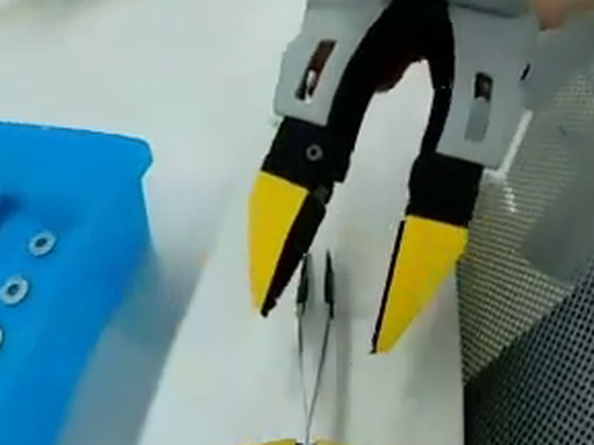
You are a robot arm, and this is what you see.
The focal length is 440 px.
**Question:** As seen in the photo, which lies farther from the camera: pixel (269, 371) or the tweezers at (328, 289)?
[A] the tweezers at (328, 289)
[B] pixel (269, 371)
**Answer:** A

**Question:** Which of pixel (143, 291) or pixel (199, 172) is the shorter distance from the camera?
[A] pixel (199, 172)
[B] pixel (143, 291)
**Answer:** B

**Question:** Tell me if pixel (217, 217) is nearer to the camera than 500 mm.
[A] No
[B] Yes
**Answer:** B

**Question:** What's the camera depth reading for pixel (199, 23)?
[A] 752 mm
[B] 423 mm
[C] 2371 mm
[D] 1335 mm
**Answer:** B

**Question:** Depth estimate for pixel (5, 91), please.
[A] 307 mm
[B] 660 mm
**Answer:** A

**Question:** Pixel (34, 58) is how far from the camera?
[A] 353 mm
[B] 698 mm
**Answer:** A

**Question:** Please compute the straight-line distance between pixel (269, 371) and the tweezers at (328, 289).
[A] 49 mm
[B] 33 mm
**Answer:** A

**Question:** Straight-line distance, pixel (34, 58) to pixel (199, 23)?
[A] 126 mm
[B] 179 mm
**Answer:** B

